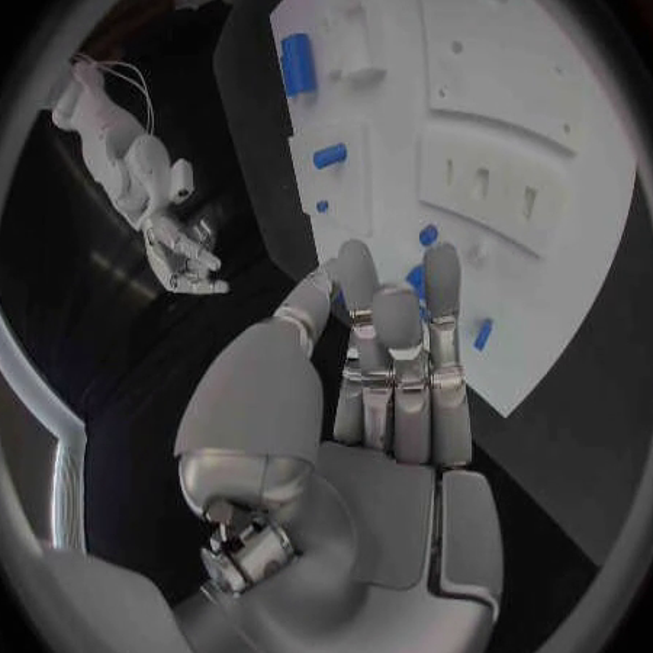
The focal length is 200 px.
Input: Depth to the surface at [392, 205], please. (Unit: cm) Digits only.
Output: 19.1
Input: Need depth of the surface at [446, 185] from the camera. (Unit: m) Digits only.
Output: 0.128
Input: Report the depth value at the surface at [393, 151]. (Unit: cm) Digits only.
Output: 15.6
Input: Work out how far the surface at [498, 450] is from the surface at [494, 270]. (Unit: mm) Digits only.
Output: 237
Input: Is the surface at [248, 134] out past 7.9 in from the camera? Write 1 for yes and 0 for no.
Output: 1
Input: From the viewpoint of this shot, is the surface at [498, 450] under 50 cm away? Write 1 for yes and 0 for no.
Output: 1
